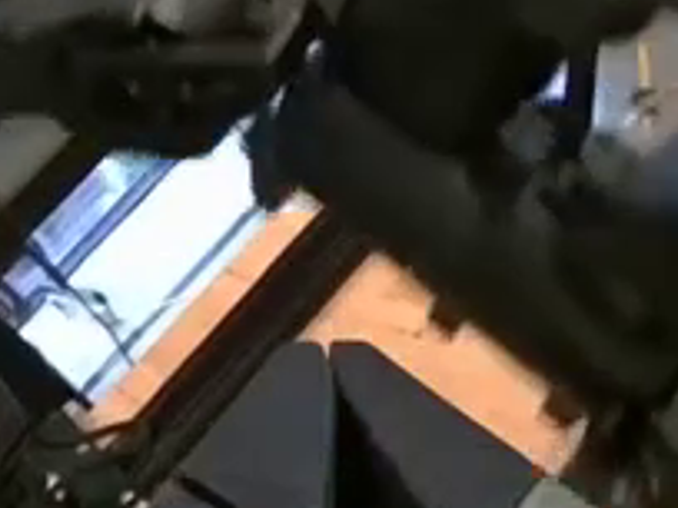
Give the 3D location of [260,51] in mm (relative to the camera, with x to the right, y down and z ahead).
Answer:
(-20, -52, 271)

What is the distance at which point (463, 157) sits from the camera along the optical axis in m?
0.270

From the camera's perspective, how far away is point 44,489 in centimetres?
72.4

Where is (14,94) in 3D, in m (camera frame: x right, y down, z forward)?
(-0.104, -0.051, 0.334)

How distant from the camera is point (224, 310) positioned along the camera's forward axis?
855 millimetres

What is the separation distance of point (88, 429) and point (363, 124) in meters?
0.620

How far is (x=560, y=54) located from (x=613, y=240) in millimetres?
49

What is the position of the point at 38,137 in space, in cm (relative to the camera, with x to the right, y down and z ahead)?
(-32.6, -12.6, 113.3)

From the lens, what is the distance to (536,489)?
7.5cm

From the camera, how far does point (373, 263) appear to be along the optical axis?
0.793m

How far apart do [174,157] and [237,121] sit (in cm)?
2.8

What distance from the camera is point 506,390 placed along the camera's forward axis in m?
0.602

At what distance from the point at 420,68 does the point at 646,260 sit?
0.224ft

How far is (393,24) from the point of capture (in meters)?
0.248

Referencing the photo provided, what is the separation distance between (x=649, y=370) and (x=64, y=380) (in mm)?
790

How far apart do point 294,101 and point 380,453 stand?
20.5cm

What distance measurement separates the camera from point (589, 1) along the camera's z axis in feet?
0.721

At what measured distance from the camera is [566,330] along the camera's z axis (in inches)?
10.89
